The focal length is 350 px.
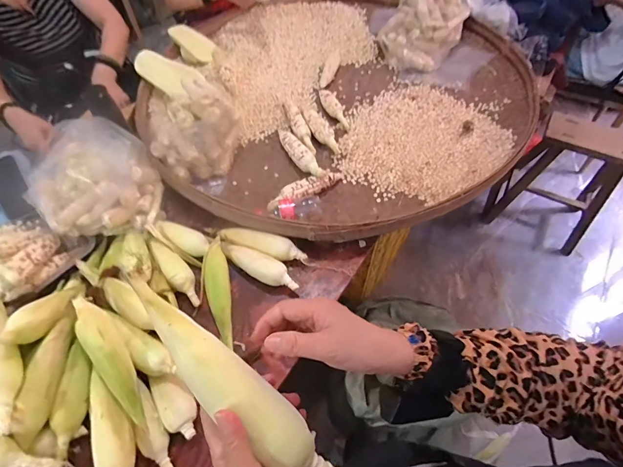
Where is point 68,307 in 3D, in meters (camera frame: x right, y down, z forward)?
(-0.447, 0.136, 0.642)

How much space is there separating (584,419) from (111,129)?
0.923 meters

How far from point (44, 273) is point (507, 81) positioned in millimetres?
1482

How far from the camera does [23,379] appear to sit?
58.2 centimetres

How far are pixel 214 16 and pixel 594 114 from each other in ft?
6.603

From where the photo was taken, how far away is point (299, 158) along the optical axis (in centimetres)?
95.1

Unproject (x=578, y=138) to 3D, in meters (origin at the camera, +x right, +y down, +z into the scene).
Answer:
(1.021, -0.363, 1.331)

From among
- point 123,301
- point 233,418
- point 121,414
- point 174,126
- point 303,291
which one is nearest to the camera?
point 233,418

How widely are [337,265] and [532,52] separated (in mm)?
1119

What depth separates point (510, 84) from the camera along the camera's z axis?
1192 millimetres

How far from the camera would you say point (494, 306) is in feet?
4.712

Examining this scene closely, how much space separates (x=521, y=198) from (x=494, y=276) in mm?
601

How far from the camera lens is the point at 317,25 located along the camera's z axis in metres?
1.446

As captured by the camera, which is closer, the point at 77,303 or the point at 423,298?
the point at 77,303

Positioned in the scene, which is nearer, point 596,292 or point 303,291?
point 303,291

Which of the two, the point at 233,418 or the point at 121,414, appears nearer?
the point at 233,418

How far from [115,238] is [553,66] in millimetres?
1658

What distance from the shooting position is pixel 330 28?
1.442 metres

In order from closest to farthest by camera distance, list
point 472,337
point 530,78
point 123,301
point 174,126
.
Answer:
point 472,337 < point 123,301 < point 174,126 < point 530,78

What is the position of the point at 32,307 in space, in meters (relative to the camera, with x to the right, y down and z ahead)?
(-0.484, 0.129, 0.606)

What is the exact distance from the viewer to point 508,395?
1.024 ft

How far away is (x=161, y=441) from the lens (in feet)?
1.996

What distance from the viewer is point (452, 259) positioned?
1561mm
